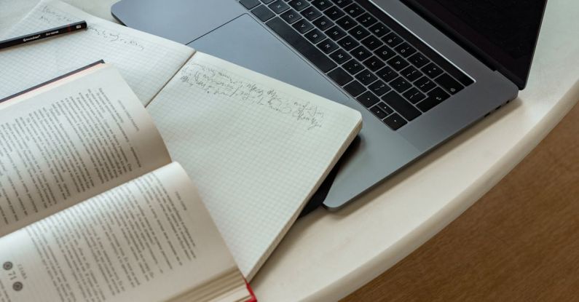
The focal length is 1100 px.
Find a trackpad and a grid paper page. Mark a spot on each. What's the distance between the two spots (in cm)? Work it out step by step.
Trackpad: at (265, 55), depth ≈ 115.5 cm
Grid paper page: at (250, 148), depth ≈ 106.3 cm
Offset across the image ≈ 9.9 cm
Depth offset = 115.5 - 106.3 = 9.2 cm
Distance = √(offset across the image² + depth offset²) = √(9.9² + 9.2²) = 13.5 cm
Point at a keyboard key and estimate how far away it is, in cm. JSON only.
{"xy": [301, 44], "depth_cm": 116.0}
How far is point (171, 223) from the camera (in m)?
0.984
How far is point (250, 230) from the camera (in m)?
1.009
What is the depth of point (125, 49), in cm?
115.4
